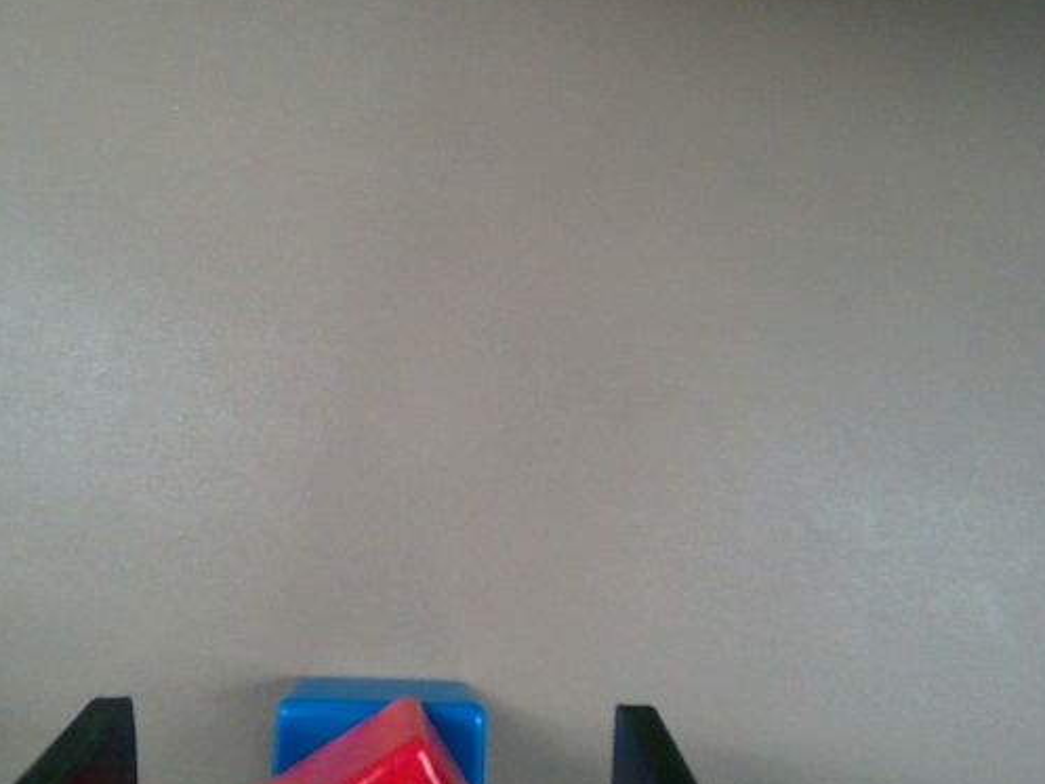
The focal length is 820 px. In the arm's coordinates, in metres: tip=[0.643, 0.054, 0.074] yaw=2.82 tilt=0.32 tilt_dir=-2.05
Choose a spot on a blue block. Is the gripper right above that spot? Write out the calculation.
Blue block: at (320, 707)
Spot straight below the gripper: (382, 723)
Gap right in the picture: about -0.015 m
Gap up in the picture: about -0.001 m
Picture right, in the arm's axes = (cos(yaw), sin(yaw)) = (cos(2.82), sin(2.82)) = (-0.949, 0.316)
Picture up, in the arm's axes = (-sin(yaw), cos(yaw)) = (-0.316, -0.949)
Move = gap right * picture right + gap up * picture up = -0.015 * (-0.949, 0.316) + (-0.001) * (-0.316, -0.949) = (0.015, -0.004) m
Target = tip + move = (0.643, 0.054) + (0.015, -0.004) = (0.658, 0.050) m
Distance to move = sqrt(0.015^2 + (-0.004)^2) = 0.016 m
Lined up (within 0.02 m)? 0.016 < 0.02, so yes
